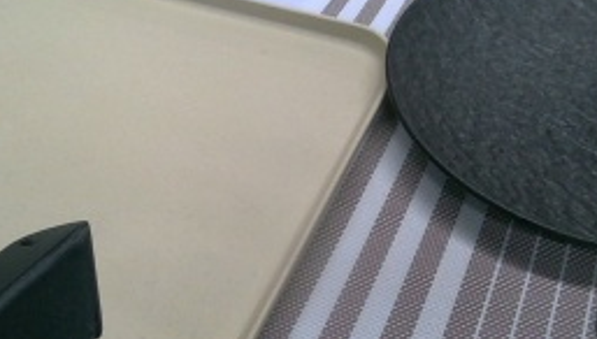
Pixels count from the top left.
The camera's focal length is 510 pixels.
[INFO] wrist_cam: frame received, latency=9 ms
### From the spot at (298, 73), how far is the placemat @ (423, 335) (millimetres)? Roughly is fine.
167 mm

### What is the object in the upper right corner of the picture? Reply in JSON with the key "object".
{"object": "round dark plate-like disc"}

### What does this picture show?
A beige tray with a raised rim and a round, dark, speckled plate-like object sit on a striped woven mat, with part of a black gripper at the lower left.

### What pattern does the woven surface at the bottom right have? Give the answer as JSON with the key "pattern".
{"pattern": "stripes"}

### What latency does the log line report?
9 ms

